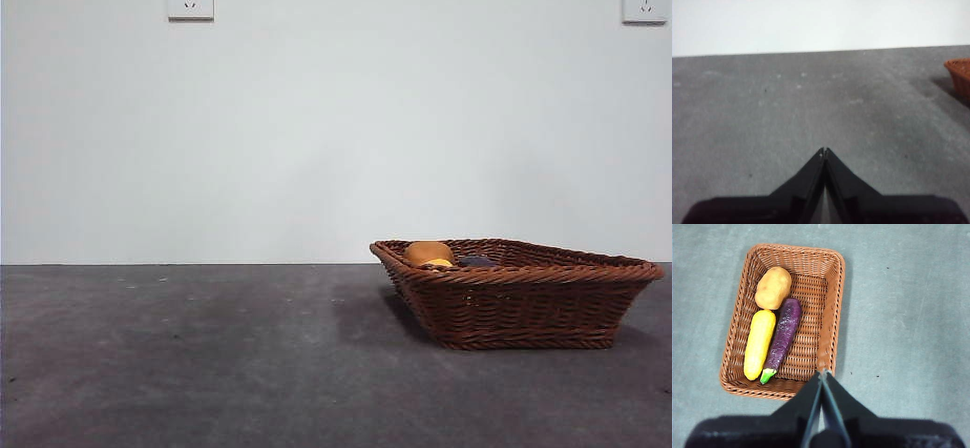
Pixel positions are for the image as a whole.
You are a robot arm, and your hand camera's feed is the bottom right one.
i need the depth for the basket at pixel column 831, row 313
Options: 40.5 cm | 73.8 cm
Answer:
40.5 cm
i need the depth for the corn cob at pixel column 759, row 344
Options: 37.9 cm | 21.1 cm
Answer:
37.9 cm
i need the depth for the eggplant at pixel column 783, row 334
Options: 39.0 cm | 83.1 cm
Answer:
39.0 cm
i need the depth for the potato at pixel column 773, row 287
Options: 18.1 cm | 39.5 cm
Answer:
39.5 cm
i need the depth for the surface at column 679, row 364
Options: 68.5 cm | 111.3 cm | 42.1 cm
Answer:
42.1 cm
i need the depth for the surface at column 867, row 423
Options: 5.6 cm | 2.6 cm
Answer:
5.6 cm
